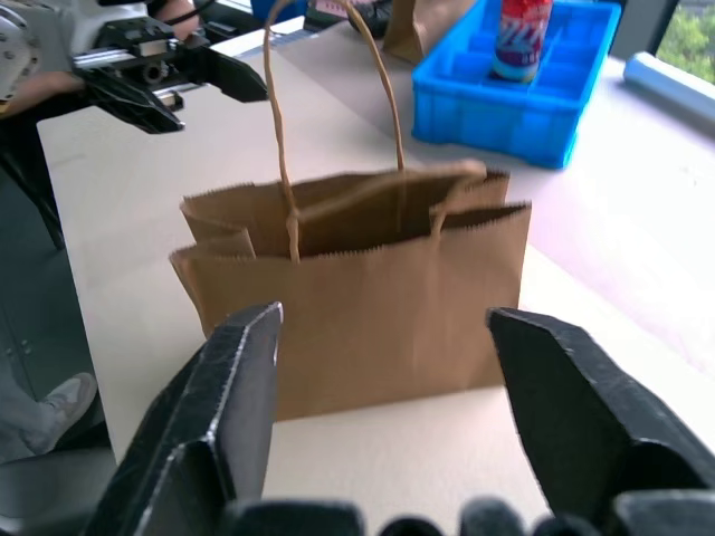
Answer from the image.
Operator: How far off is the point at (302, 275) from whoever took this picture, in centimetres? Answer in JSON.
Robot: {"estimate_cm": 21.9}
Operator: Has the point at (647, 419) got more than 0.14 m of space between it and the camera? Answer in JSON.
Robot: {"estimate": false}
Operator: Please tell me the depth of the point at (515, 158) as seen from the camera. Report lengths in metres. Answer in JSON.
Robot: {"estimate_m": 0.472}
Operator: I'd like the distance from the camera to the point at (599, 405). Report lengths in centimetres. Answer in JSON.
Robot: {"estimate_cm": 6.3}
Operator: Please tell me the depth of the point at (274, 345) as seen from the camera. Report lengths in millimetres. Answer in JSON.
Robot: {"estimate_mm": 90}
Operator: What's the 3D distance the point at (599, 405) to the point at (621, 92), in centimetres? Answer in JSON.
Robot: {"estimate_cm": 60.4}
